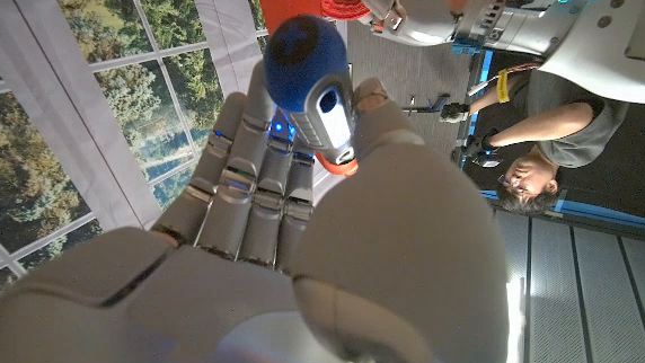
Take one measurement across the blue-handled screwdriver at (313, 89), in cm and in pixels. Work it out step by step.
Actual span ≈ 3.1 cm
Edge pixels: (268, 93), (350, 87)
Span in pixels = sqrt((350 - 268)^2 + (93 - 87)^2) = 82 px
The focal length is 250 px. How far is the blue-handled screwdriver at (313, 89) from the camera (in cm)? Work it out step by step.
Distance from the camera = focal length * actual span / span in pixels = 250 * 3.1 / 82 = 9.5 cm
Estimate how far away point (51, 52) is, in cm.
35.9
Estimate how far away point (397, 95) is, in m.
1.864
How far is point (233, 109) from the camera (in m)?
0.123
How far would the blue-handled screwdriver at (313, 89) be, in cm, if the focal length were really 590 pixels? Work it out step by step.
Distance from the camera = focal length * actual span / span in pixels = 590 * 3.1 / 82 = 22.3 cm
